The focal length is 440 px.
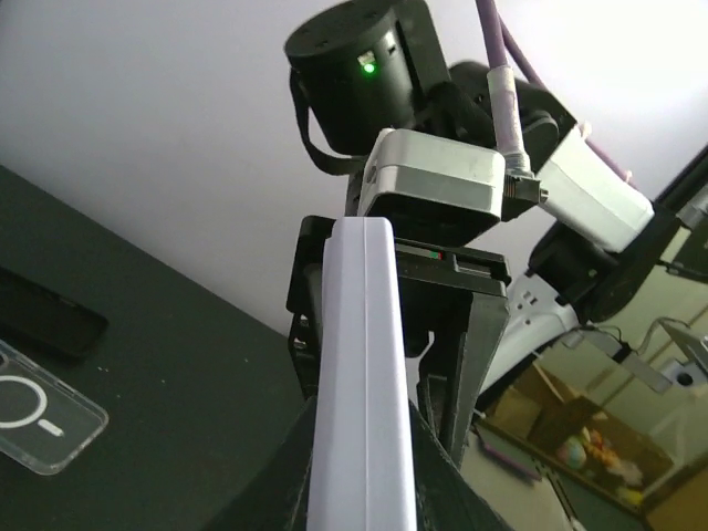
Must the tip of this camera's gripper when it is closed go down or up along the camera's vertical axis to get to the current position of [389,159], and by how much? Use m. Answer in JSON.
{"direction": "up", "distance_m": 0.068}

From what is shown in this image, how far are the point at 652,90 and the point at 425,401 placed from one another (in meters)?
0.707

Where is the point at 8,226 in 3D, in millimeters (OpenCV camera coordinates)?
(-438, -54, 540)

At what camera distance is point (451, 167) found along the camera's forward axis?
0.452ft

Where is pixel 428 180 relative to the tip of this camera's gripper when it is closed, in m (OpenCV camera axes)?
(0.022, -0.061, 0.041)

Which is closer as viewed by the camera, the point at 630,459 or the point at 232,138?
the point at 232,138

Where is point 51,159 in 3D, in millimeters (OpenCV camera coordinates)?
(-495, -177, 698)

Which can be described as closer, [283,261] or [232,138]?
[232,138]

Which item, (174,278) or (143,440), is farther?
(174,278)

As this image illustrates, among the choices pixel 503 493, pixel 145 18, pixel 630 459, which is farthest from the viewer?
pixel 630 459

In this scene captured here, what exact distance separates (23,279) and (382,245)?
54.5cm

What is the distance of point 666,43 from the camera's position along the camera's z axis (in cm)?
63.6

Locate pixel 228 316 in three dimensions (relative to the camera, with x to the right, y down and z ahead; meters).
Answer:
(-0.199, 0.075, 0.678)

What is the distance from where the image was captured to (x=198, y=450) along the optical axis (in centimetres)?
44.7

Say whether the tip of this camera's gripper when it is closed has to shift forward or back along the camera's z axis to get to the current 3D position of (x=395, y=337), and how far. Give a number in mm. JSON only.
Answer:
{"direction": "back", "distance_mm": 30}

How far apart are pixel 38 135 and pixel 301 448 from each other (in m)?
0.831

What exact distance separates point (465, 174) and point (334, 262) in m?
0.075

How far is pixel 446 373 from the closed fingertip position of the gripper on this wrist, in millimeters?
113

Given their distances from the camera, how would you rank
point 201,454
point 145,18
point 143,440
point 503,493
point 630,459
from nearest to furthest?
point 143,440 → point 201,454 → point 145,18 → point 503,493 → point 630,459

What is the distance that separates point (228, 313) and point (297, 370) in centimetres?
51.4

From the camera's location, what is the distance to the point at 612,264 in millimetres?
413

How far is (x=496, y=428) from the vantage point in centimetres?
293.4

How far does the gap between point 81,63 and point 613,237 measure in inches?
29.72

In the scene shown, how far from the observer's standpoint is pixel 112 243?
25.37 inches

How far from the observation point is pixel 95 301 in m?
0.529

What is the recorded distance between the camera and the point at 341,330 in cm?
6.7

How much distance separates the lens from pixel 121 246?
0.653 meters
